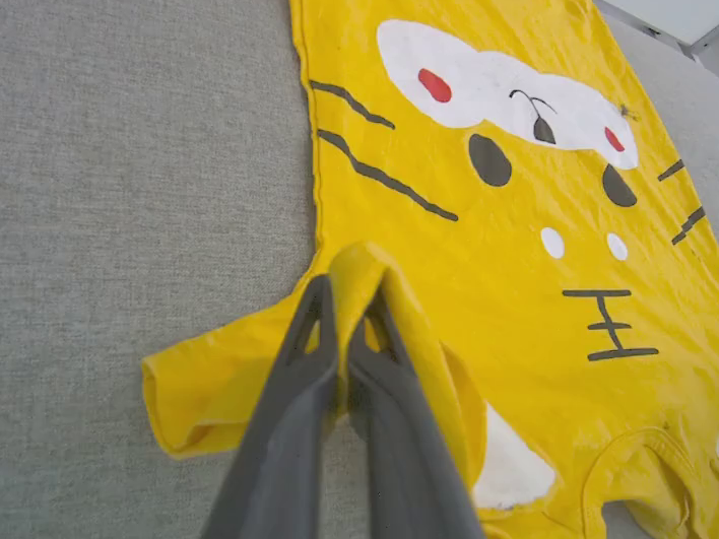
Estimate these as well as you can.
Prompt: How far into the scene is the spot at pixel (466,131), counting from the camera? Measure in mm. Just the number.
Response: 275

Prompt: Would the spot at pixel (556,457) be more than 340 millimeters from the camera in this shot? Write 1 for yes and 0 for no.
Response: 0

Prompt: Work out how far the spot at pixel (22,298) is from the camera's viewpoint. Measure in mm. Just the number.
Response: 145

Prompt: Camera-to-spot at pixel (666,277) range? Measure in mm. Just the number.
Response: 329

